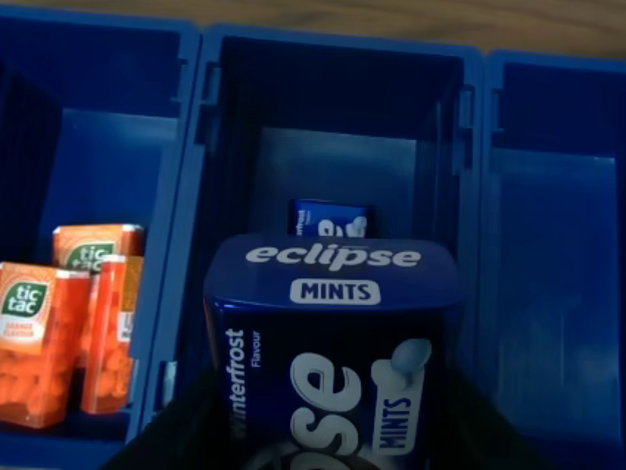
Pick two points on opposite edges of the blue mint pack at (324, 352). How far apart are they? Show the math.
Actual size ~ 3.4 cm
Opposite edges: (212, 352), (444, 352)
Size in the image = 444 - 212 = 232 px
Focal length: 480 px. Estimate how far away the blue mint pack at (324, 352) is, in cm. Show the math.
Distance from the camera = focal length * actual size / size in the image = 480 * 3.4 / 232 = 7.0 cm
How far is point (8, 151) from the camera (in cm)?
20.5
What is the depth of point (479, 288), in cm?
15.3
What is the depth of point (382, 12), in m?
0.27
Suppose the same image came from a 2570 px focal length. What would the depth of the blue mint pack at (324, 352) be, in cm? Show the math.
Distance from the camera = focal length * actual size / size in the image = 2570 * 3.4 / 232 = 37.7 cm
